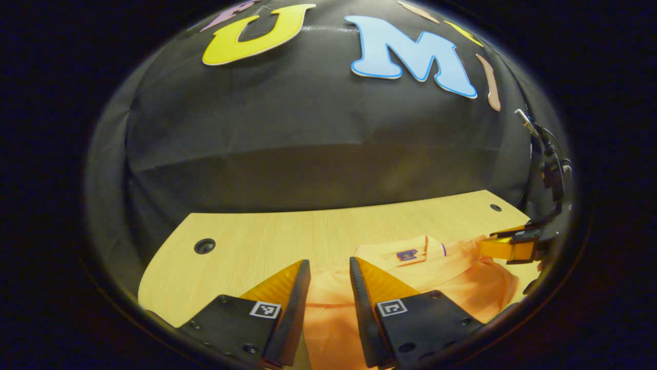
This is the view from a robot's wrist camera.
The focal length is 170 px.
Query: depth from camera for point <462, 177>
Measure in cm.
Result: 40.5 centimeters
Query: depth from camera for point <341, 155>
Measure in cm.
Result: 35.5 centimeters
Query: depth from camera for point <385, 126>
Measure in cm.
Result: 33.0 centimeters
